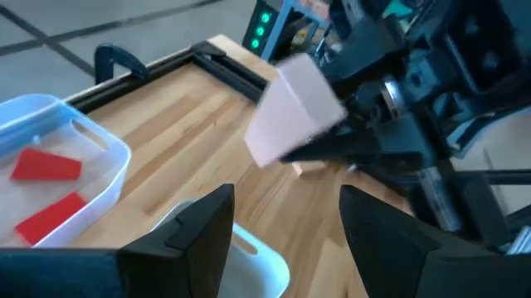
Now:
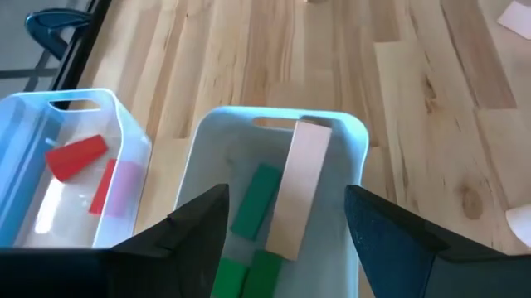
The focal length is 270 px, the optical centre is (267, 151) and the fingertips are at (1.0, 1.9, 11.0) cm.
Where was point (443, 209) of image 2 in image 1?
out of view
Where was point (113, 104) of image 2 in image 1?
[124, 155]
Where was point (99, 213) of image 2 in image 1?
[25, 236]
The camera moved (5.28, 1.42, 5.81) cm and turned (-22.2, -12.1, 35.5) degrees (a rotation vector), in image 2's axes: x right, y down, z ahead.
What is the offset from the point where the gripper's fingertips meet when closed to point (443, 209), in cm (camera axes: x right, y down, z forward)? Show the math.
Match in image 1: out of view, so can't triangulate
Depth ~ 25.0 cm
Right of the camera ~ 16.5 cm
Down from the camera ~ 5.4 cm
Offset = (right, down, depth) - fingertips = (16.5, 5.4, 25.0) - (1.0, 1.9, 11.0) = (15.5, 3.5, 14.0) cm
Would closing now pinch that exact spot? no
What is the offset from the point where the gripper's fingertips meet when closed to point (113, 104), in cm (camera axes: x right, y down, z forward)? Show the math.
Match in image 1: (124, 155)
Lens distortion: small
Without the rotation = (124, 155) rotated by (22.2, 12.1, -35.5) degrees = (183, 119)
Shift in x = 183 - 113 = 70 px
Pixels from centre = 183 - 267 = -84 px
Depth = (focal length * move right - pixels from centre * move ahead) / shift = (270 * 5.28 - (-84) * 5.81) / 70 = (1425.6 - (-488.04)) / 70 = 1913.64 / 70 = 27.3 cm
Right of the camera ~ -15.7 cm
Down from the camera ~ -4.8 cm
Offset = (right, down, depth) - fingertips = (-15.7, -4.8, 27.3) - (1.0, 1.9, 11.0) = (-16.7, -6.7, 16.3) cm
Would closing now pinch that exact spot? no
